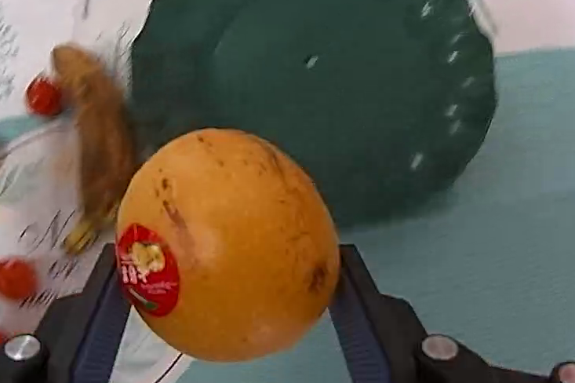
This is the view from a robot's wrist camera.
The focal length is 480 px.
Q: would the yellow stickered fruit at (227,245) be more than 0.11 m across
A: no
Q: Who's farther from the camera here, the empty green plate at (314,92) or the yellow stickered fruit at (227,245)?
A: empty green plate
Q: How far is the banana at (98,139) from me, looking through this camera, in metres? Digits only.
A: 0.281
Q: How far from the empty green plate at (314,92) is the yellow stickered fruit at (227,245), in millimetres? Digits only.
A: 227
